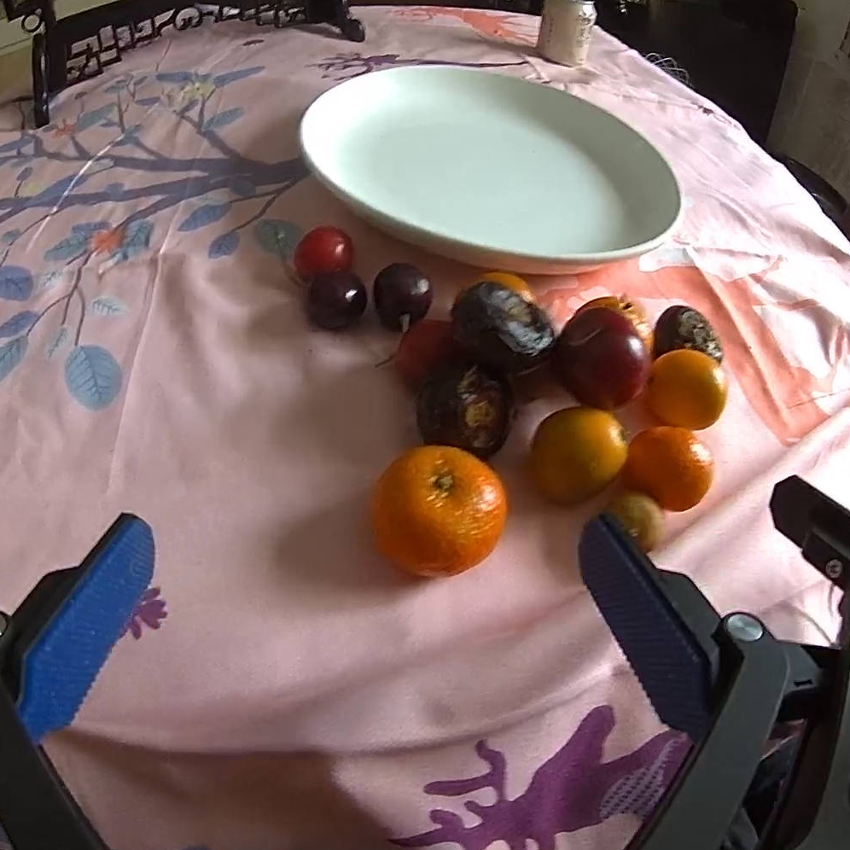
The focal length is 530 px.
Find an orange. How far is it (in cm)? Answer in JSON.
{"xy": [438, 509], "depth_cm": 15.6}
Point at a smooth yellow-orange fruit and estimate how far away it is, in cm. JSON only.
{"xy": [579, 443], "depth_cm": 17.3}
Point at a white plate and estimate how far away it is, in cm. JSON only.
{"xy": [490, 169], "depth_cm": 32.9}
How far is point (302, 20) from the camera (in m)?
0.56
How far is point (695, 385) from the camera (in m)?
0.20
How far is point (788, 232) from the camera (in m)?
0.31
